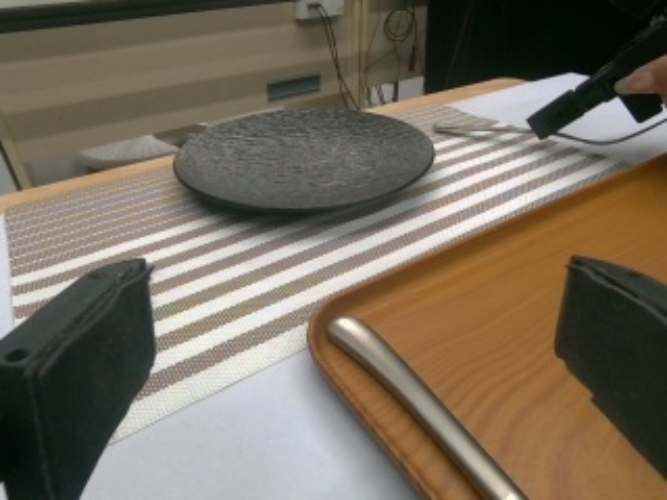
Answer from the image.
Relative to the camera, the point at (42,396) sits at a depth of 0.056 meters.
From the camera's viewpoint, the closer of the point at (484,276) and the point at (480,363) is the point at (480,363).
The photo places the point at (303,38) at a depth of 1.482 meters.
